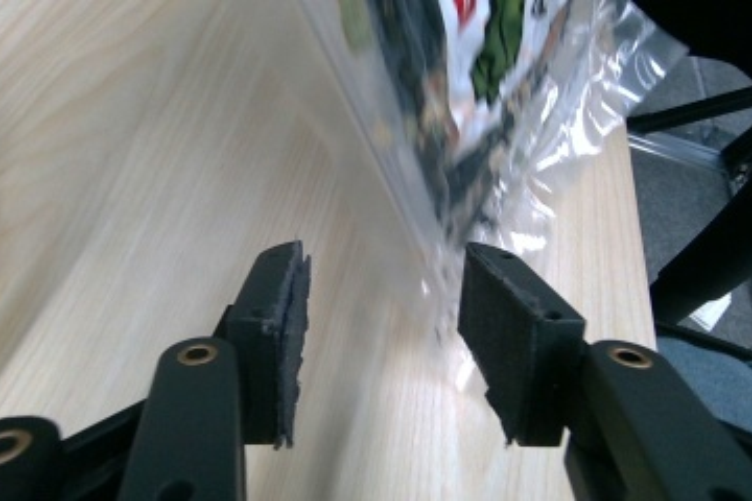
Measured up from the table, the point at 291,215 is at 0 cm.
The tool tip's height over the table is 5 cm.
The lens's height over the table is 15 cm.
